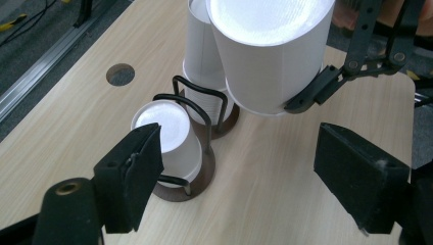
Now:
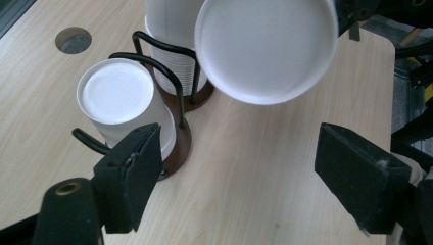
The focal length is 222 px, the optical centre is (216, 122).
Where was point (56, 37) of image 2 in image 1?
[107, 71]
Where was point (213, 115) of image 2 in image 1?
[236, 144]
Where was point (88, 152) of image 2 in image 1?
hidden
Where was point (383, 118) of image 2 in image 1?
[402, 153]
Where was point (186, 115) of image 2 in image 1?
[212, 143]
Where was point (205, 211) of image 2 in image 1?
[225, 232]
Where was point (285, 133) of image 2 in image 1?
[302, 163]
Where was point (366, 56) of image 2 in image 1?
[384, 92]
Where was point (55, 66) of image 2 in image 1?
[104, 96]
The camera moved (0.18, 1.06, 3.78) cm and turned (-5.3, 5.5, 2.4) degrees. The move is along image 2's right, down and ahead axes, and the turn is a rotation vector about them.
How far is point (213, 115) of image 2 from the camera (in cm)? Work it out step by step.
Same point in image 1: (236, 144)
Lens distortion: small
Without the rotation = (236, 144) rotated by (5.3, -5.5, -2.4) degrees = (215, 123)
Shift in y = 123 − 115 = 8 px, too small to triangulate
Depth by eye ≈ 32.2 cm
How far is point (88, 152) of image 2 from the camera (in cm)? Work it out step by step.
Same point in image 1: hidden, so can't triangulate
Depth by eye ≈ 28.3 cm
